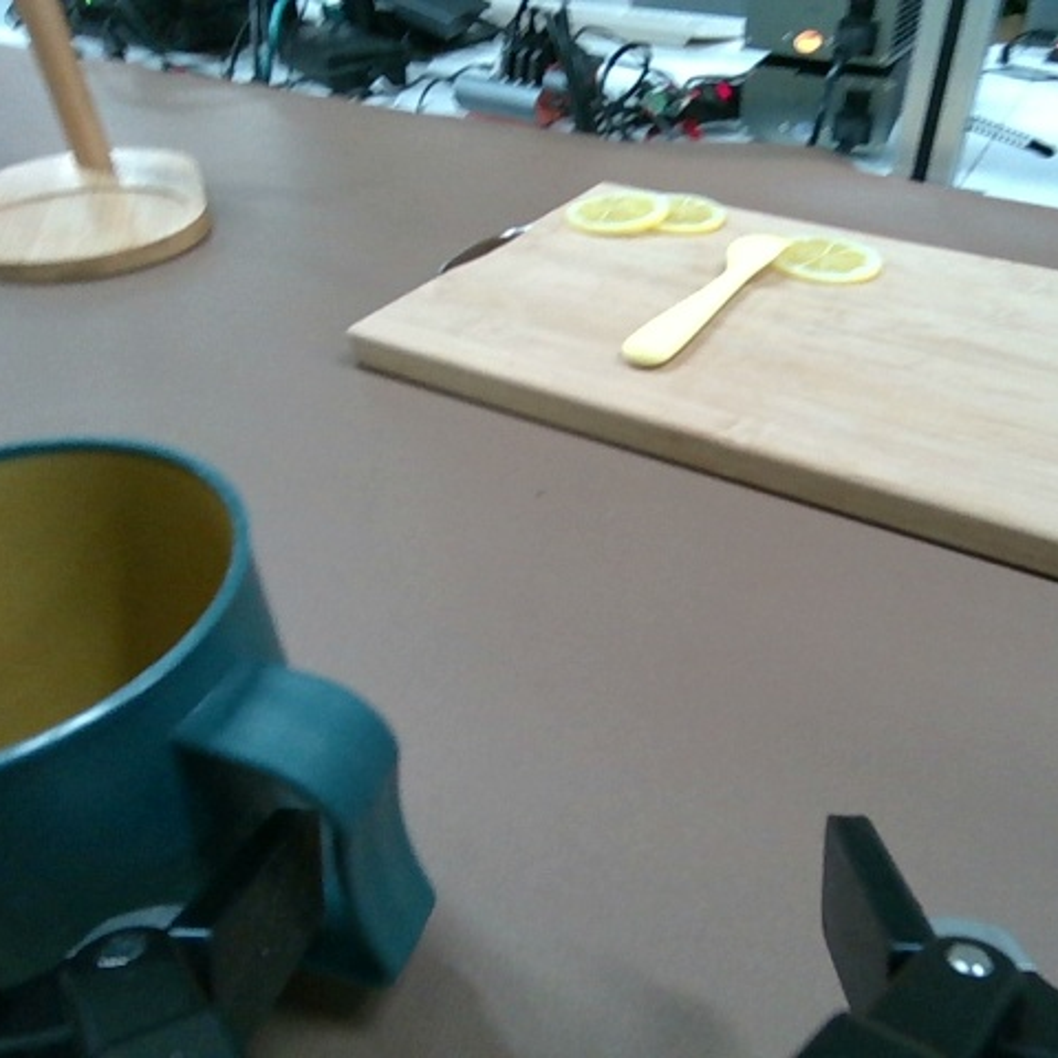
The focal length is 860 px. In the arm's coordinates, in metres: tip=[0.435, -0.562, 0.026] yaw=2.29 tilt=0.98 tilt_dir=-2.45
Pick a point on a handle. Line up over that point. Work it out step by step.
Handle: pixel (292, 726)
Where the gripper would land: (578, 949)
Offset right in the picture ≈ -0.041 m
Offset up in the picture ≈ -0.006 m, ignoring height (the point only appears above the landing spot because of the viewpoint)
Picture right, in the arm's axes = (cos(yaw), sin(yaw)) = (cos(2.29), sin(2.29)) = (-0.659, 0.752)
Picture up, in the arm's axes = (-sin(yaw), cos(yaw)) = (-0.752, -0.659)
Move = offset right * picture right + offset up * picture up = -0.041 * (-0.659, 0.752) + (-0.006) * (-0.752, -0.659) = (0.032, -0.027) m
Target = tip + move = (0.435, -0.562) + (0.032, -0.027) = (0.467, -0.589) m
Length of the move = sqrt(0.032^2 + (-0.027)^2) = 0.042 m
Lined up already (within 0.02 m)? 0.042 >= 0.02, so no
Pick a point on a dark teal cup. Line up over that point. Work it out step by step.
Dark teal cup: pixel (115, 715)
Where the gripper would land: (578, 949)
Offset right in the picture ≈ -0.061 m
Offset up in the picture ≈ -0.013 m, ignoring height (the point only appears above the landing spot because of the viewpoint)
Picture right, in the arm's axes = (cos(yaw), sin(yaw)) = (cos(2.29), sin(2.29)) = (-0.659, 0.752)
Picture up, in the arm's axes = (-sin(yaw), cos(yaw)) = (-0.752, -0.659)
Move = offset right * picture right + offset up * picture up = -0.061 * (-0.659, 0.752) + (-0.013) * (-0.752, -0.659) = (0.050, -0.037) m
Target = tip + move = (0.435, -0.562) + (0.050, -0.037) = (0.485, -0.599) m
Length of the move = sqrt(0.050^2 + (-0.037)^2) = 0.062 m
Lined up already (within 0.02 m)? 0.062 >= 0.02, so no
